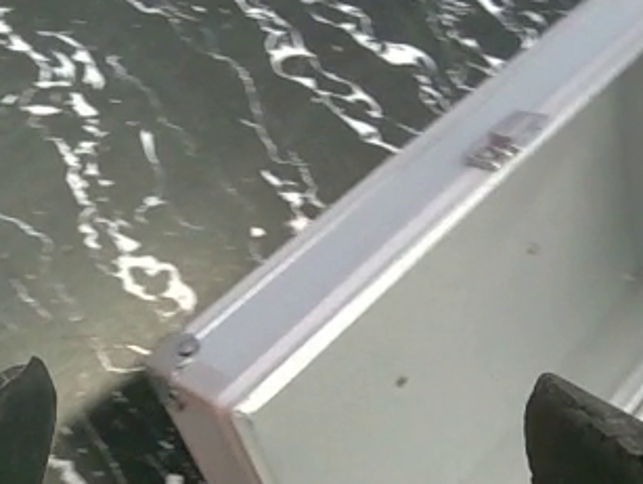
State how much farther from the camera point (252, 166) is than point (577, 436). Answer in centimeters.
Answer: 33.1 centimeters
State how much farther from the camera point (273, 311) is than point (570, 455). Answer in centimeters.
Answer: 9.7 centimeters
State how much farther from the camera point (384, 30) is than point (158, 382). Answer in centimeters.
Answer: 29.6 centimeters
Let me know the depth of point (398, 183). Answer in centimeters.
Answer: 25.4 centimeters
How far apart are point (384, 30) and point (570, 455) in real space, point to point in centimeters?
Answer: 42.6 centimeters
Point (577, 436) and point (273, 311): distance in centimeters?
Answer: 11.2 centimeters
